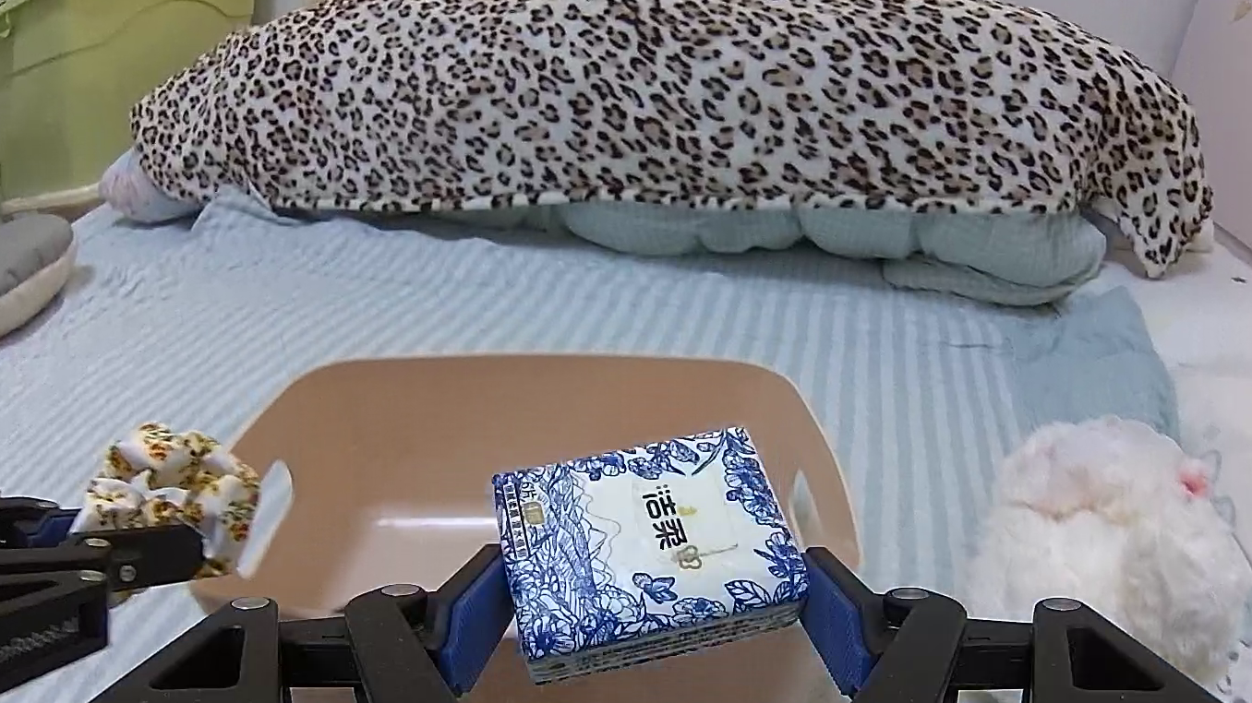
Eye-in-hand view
For a robot that picked up the blue-and-white tissue pack, which way would it carry it to reach the tan plastic bin at (x=392, y=453), left or right in the frame? left
From where the camera sits, is the tan plastic bin at (x=392, y=453) closer or farther than the blue-and-white tissue pack? farther
Is the blue-and-white tissue pack wider than a width of 9 cm? Nope.
